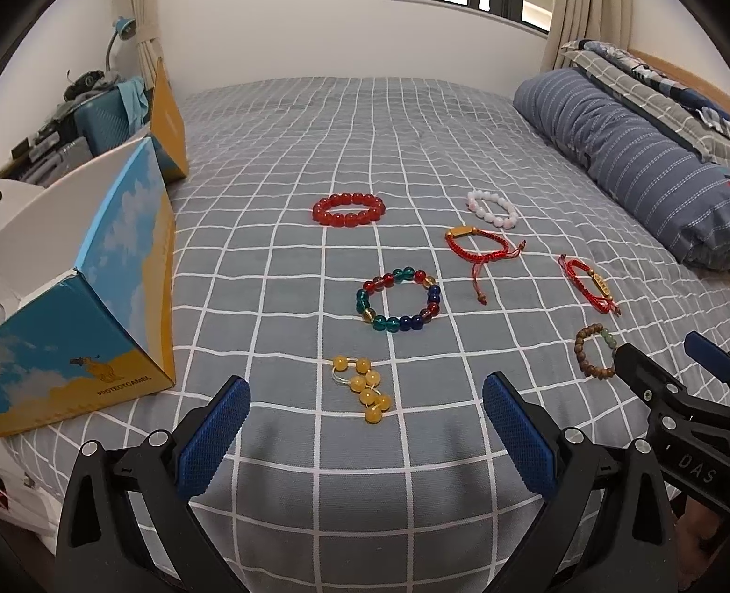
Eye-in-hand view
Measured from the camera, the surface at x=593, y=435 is 14.3 cm away.
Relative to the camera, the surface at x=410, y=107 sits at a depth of 74.0 cm.
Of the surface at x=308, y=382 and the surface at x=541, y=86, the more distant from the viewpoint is the surface at x=541, y=86.
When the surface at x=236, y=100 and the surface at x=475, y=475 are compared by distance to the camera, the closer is the surface at x=475, y=475.
